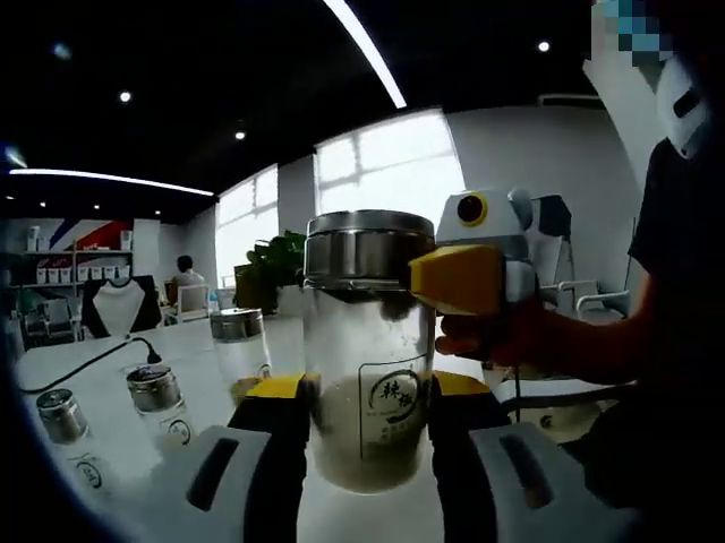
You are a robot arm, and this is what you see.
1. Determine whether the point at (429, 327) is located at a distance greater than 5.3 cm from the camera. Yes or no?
yes
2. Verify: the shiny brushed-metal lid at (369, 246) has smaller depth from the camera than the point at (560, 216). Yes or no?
yes
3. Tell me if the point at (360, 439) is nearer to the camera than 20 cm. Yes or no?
yes
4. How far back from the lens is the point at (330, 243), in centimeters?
Roughly 7.7 cm.
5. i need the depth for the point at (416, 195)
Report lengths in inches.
Close to 94.1 in.
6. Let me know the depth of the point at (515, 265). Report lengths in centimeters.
Its depth is about 9.7 cm.
